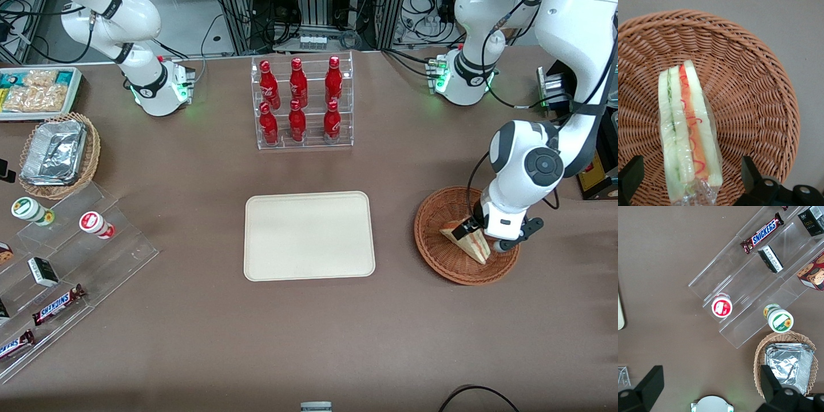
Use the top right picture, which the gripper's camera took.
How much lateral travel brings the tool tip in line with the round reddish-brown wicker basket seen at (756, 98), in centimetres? Right by 8.5 cm.
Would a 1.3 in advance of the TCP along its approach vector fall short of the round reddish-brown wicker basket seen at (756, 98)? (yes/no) Yes.
